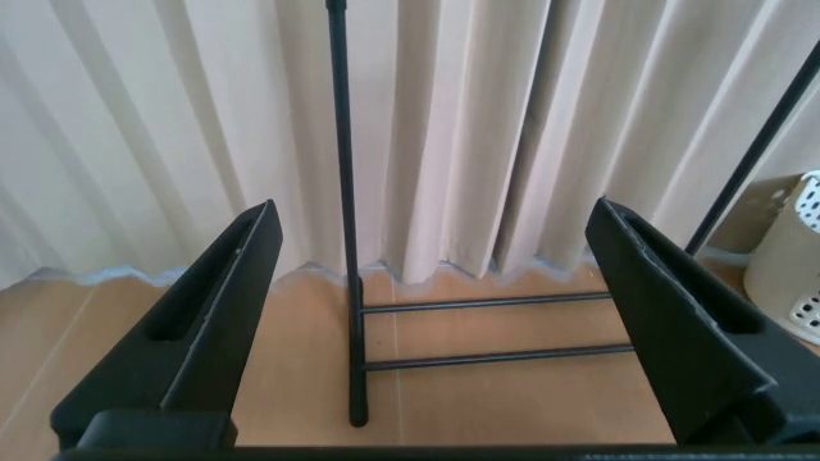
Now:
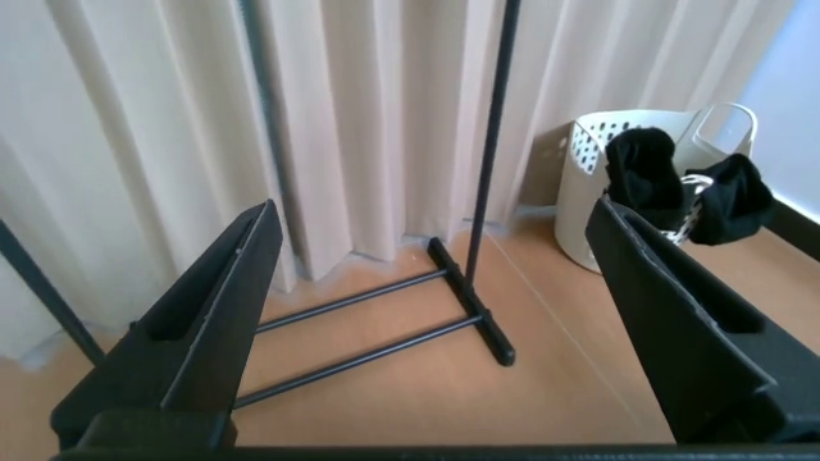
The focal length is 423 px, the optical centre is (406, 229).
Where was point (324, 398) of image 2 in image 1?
[508, 379]
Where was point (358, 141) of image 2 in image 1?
[585, 160]
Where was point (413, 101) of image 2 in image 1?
[643, 132]
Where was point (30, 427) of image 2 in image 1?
[279, 335]
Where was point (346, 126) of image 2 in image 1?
[579, 145]
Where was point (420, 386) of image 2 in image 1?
[596, 392]
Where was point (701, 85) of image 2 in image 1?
out of view
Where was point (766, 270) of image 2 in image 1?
out of view
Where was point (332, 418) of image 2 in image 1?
[515, 397]
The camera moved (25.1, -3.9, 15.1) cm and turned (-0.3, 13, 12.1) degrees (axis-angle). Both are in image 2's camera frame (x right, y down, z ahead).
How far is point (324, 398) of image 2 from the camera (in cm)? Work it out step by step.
Same point in image 1: (508, 379)
Lens distortion: small
Corrected for the turn = (508, 379) rotated by (0.3, -13, -12.1) degrees = (438, 357)
Parallax in x = 438 - 324 = 114 px
Pixels from centre = 438 - 406 = 32 px
Depth = (focal length · move right - pixels from centre · move ahead) / parallax = (423 · 25.1 - 32 · 15.1) / 114 = (10617.3 - 483.2) / 114 = 10134.1 / 114 = 88.9 cm
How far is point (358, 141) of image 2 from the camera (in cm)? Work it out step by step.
Same point in image 1: (585, 160)
Lens distortion: small
Corrected for the turn = (585, 160) rotated by (0.3, -13, -12.1) degrees = (464, 138)
Parallax in x = 464 - 358 = 106 px
Pixels from centre = 464 - 406 = 58 px
Depth = (focal length · move right - pixels from centre · move ahead) / parallax = (423 · 25.1 - 58 · 15.1) / 106 = (10617.3 - 875.8) / 106 = 9741.5 / 106 = 91.9 cm
